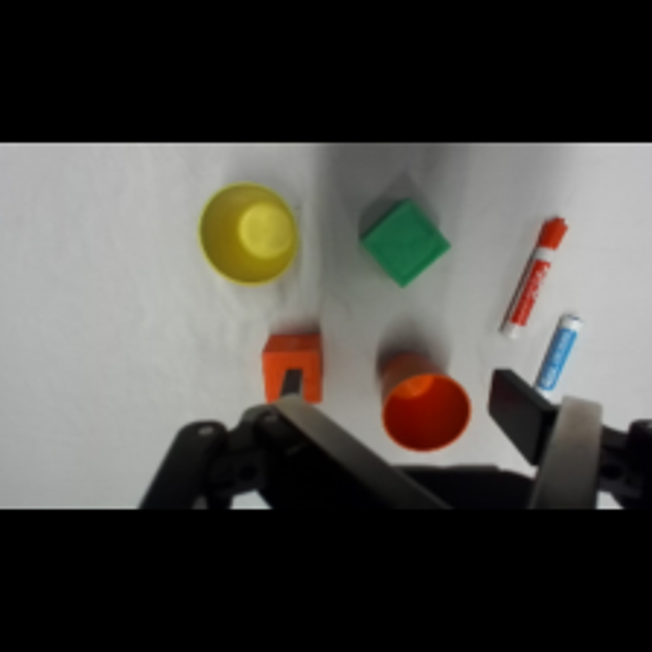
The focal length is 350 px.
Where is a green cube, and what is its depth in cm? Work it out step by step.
Position in the image: (403, 240)
Edges: (381, 215), (425, 266)
Size in the image = sqrt((425 - 381)^2 + (266 - 215)^2) = 67 px
True size ≈ 5.9 cm
Depth = focal length * true size / size in the image = 350 * 5.9 / 67 = 30.8 cm
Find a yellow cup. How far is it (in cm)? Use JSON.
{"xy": [248, 234], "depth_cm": 35.3}
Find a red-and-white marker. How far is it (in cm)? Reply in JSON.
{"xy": [534, 275], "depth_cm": 35.0}
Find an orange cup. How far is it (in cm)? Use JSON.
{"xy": [423, 406], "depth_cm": 38.6}
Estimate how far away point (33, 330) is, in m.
0.386
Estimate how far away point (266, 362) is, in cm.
33.8
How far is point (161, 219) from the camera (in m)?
0.352
